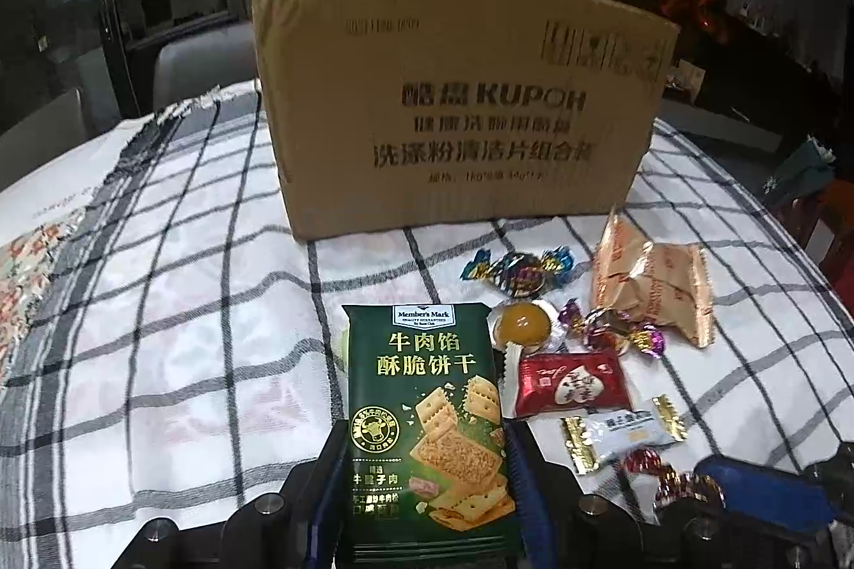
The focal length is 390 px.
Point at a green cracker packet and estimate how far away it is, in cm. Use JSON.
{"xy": [429, 483], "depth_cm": 10.1}
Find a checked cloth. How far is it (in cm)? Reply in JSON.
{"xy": [177, 371], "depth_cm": 17.3}
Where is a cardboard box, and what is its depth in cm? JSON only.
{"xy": [415, 102], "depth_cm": 17.2}
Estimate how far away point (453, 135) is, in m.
0.191
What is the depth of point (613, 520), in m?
0.070
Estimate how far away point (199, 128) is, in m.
0.382
